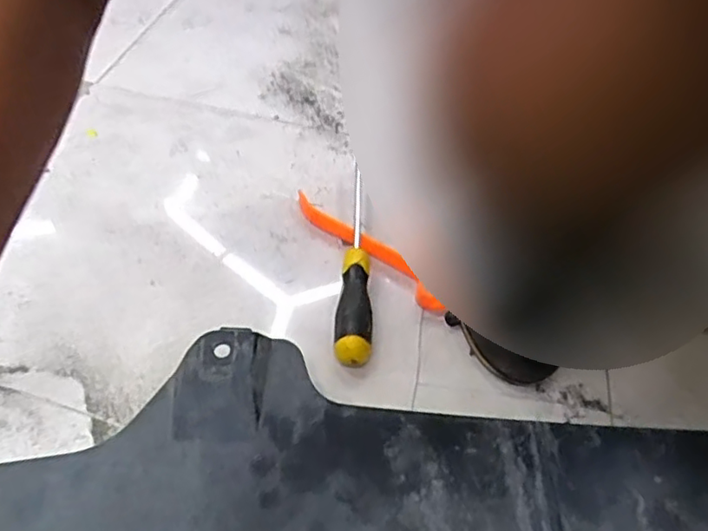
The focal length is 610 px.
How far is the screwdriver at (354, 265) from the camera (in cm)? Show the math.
Edges: (355, 163), (354, 367)
Actual size across the line of sight ≈ 19.1 cm
Size in pixels = sqrt((355 - 354)^2 + (367 - 163)^2) = 204 px
Distance = focal length * actual size / size in pixels = 610 * 19.1 / 204 = 57.1 cm
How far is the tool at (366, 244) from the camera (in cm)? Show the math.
Edges: (298, 195), (444, 306)
Actual size across the line of sight ≈ 17.8 cm
Size in pixels = sqrt((444 - 298)^2 + (306 - 195)^2) = 183 px
Distance = focal length * actual size / size in pixels = 610 * 17.8 / 183 = 59.3 cm
